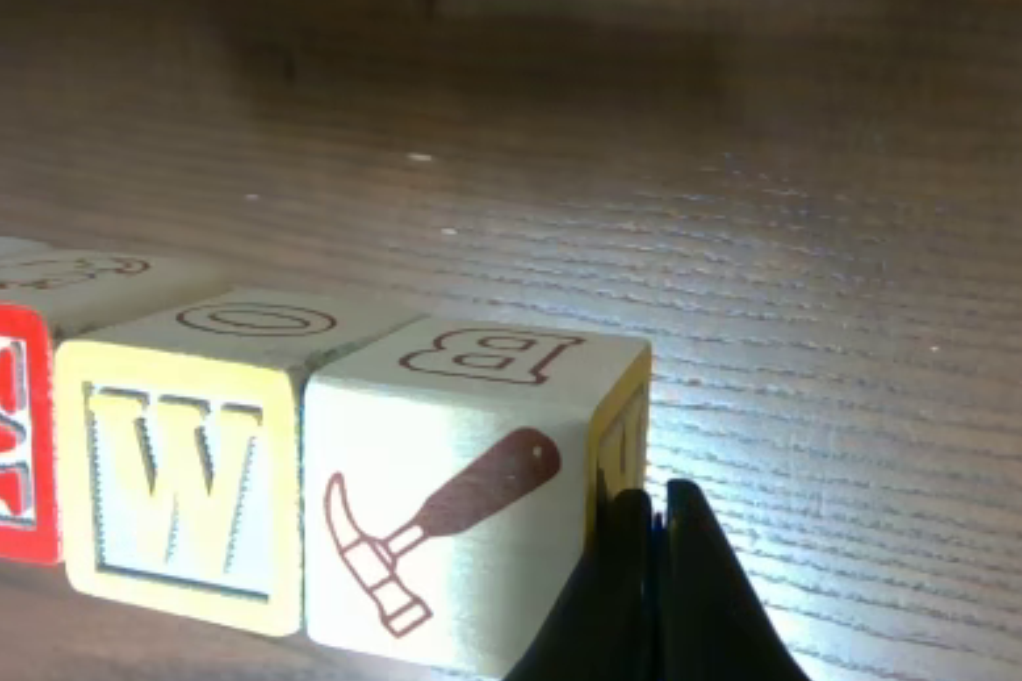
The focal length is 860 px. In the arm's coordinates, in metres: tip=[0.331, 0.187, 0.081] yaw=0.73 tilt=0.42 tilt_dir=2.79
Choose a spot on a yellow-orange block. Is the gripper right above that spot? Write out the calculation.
Yellow-orange block: at (190, 485)
Where the gripper would land: (721, 383)
Error right in the image: about -0.041 m
Error up in the image: about 0.011 m, ignoring height (the point only appears below the landing spot because of the viewpoint)
Image right, in the arm's axes = (cos(yaw), sin(yaw)) = (cos(0.73), sin(0.73)) = (0.745, 0.667)
Image up, in the arm's axes = (-sin(yaw), cos(yaw)) = (-0.667, 0.745)
Move = error right * image right + error up * image up = -0.041 * (0.745, 0.667) + 0.011 * (-0.667, 0.745) = (-0.038, -0.019) m
New position = tip + move = (0.331, 0.187) + (-0.038, -0.019) = (0.293, 0.168) m
Distance to move = sqrt((-0.038)^2 + (-0.019)^2) = 0.042 m
Lined up (within 0.02 m)? 0.042 >= 0.02, so no
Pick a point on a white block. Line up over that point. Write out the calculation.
White block: at (445, 524)
Where the gripper would land: (721, 383)
Error right in the image: about -0.015 m
Error up in the image: about 0.008 m, ignoring height (the point only appears below the landing spot because of the viewpoint)
Image right, in the arm's axes = (cos(yaw), sin(yaw)) = (cos(0.73), sin(0.73)) = (0.745, 0.667)
Image up, in the arm's axes = (-sin(yaw), cos(yaw)) = (-0.667, 0.745)
Move = error right * image right + error up * image up = -0.015 * (0.745, 0.667) + 0.008 * (-0.667, 0.745) = (-0.017, -0.004) m
New position = tip + move = (0.331, 0.187) + (-0.017, -0.004) = (0.314, 0.183) m
Distance to move = sqrt((-0.017)^2 + (-0.004)^2) = 0.017 m
Lined up to begin with (within 0.02 m)? 0.017 < 0.02, so yes
